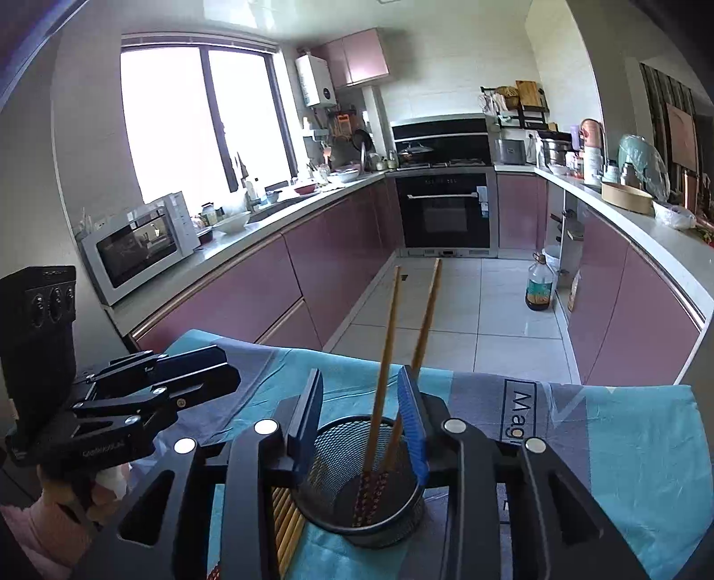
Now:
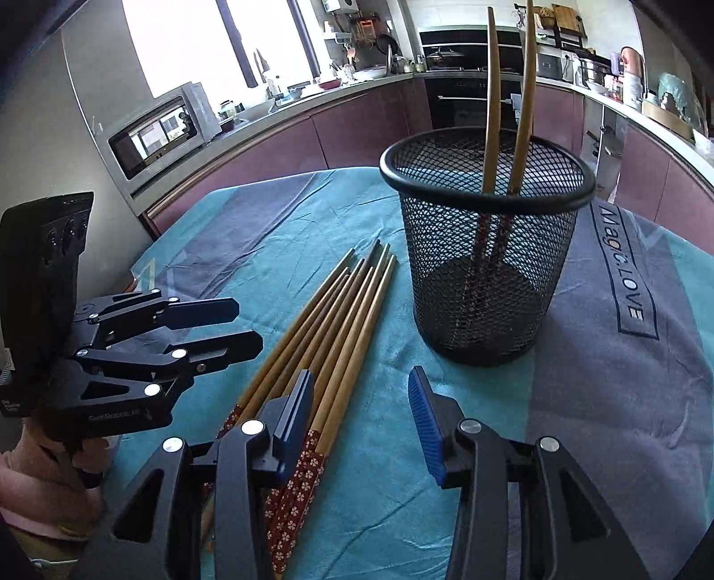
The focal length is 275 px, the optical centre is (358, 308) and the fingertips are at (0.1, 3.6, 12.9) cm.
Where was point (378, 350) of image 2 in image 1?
[308, 533]
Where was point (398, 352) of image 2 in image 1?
[320, 536]
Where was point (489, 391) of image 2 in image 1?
[375, 564]
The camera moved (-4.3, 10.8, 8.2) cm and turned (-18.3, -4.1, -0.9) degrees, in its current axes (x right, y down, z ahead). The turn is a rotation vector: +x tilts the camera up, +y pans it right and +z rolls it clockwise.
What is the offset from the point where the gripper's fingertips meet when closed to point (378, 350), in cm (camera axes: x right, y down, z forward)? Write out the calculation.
In image 1: (308, 533)
Lens distortion: too large to triangulate
Depth by eye ~ 15.4 cm
Right of the camera = (x - centre x) * depth / focal length = (378 - 358) * 15.4 / 275 = 1.1 cm
Down from the camera = (y - centre y) * depth / focal length = (350 - 308) * 15.4 / 275 = 2.4 cm
Offset = (right, down, depth) - fingertips = (1.1, 2.4, 15.4) - (0.1, 3.6, 12.9) = (1.0, -1.2, 2.5) cm
Between the fingers? no
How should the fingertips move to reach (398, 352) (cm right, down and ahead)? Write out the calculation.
In image 1: (320, 536)
Lens distortion: too large to triangulate
Depth by eye ~ 14.9 cm
Right of the camera = (x - centre x) * depth / focal length = (398 - 358) * 14.9 / 275 = 2.2 cm
Down from the camera = (y - centre y) * depth / focal length = (352 - 308) * 14.9 / 275 = 2.4 cm
Offset = (right, down, depth) - fingertips = (2.2, 2.4, 14.9) - (0.1, 3.6, 12.9) = (2.1, -1.2, 2.0) cm
Between the fingers? no
